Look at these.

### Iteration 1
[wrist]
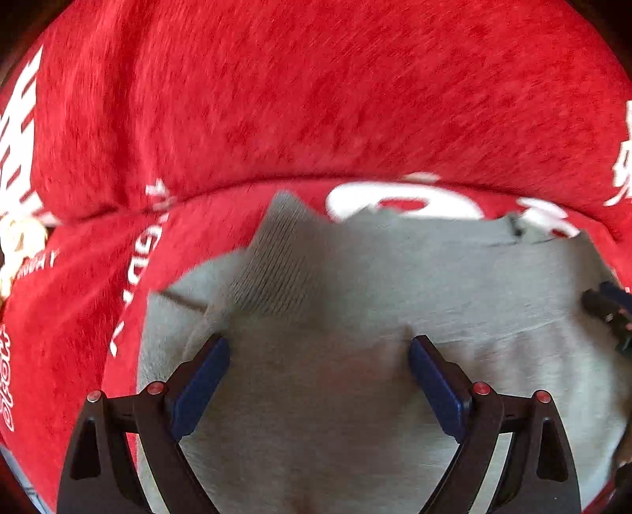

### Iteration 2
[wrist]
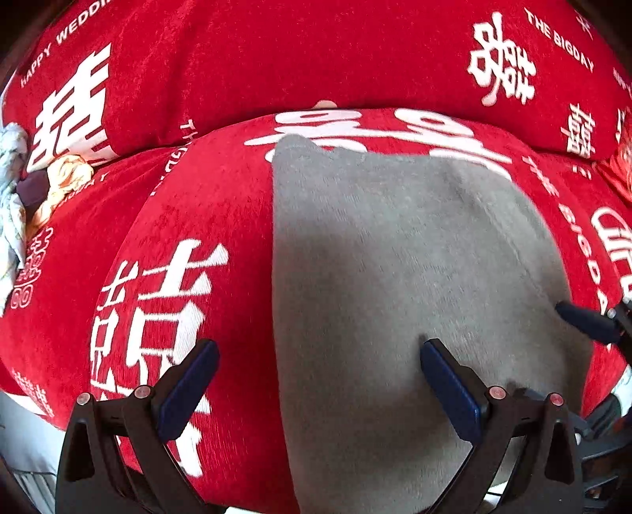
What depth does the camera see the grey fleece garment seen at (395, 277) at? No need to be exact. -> 122 millimetres
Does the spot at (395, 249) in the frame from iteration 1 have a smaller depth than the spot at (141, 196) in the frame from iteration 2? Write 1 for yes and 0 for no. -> 1
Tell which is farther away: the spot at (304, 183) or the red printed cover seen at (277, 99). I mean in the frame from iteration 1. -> the spot at (304, 183)
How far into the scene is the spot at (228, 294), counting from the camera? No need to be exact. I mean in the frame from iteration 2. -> 173 millimetres
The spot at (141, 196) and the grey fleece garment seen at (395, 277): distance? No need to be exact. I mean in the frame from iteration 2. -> 391 millimetres
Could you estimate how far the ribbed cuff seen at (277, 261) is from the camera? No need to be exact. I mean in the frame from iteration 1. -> 138 millimetres
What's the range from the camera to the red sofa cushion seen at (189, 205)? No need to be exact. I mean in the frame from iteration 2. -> 237 millimetres
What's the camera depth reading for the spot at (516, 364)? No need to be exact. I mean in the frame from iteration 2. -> 93 millimetres
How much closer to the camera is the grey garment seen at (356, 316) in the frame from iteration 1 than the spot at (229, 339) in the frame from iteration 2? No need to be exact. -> 26 millimetres
